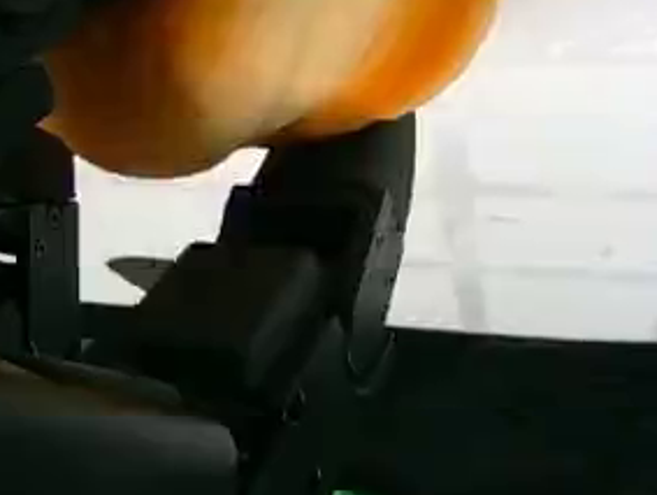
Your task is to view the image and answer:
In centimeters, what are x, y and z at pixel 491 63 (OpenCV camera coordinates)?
(3.6, -4.1, 20.6)

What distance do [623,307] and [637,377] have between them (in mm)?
391

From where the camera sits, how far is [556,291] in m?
0.397

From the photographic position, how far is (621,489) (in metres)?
0.759

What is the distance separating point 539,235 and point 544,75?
125mm

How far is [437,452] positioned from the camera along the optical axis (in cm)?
78.9

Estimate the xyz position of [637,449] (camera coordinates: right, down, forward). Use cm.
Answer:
(24.7, 16.2, 76.4)

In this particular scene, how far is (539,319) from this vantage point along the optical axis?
45.5cm

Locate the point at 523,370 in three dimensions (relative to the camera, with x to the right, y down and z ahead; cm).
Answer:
(16.3, 10.3, 79.4)

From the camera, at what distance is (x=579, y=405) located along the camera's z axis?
30.69 inches

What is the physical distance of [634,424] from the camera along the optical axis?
0.769m

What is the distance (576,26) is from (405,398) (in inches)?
25.03

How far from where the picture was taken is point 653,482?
0.757 m

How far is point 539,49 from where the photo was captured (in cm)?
19.8

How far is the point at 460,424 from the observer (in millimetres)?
791

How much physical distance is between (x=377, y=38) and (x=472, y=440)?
698 mm
